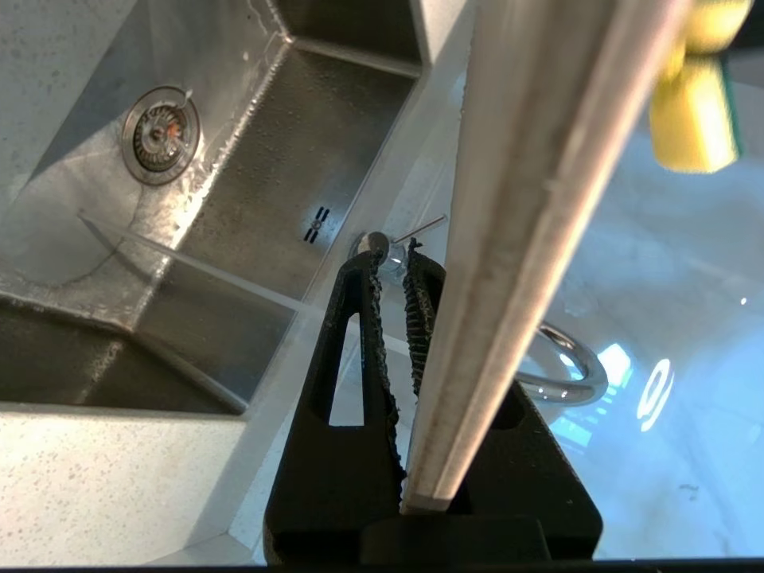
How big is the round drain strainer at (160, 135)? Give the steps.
True size ≈ 10.7 cm
Opposite edges: (160, 87), (160, 184)
Apparent size = 184 − 87 = 97 px
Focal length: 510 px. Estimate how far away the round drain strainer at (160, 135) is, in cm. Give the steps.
Depth = focal length × true size ÷ apparent size = 510 × 10.7 ÷ 97 = 56.3 cm
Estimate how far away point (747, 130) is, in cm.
65.4
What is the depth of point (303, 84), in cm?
67.6
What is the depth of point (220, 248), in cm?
64.3
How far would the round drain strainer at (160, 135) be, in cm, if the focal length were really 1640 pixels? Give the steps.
Depth = focal length × true size ÷ apparent size = 1640 × 10.7 ÷ 97 = 180.9 cm
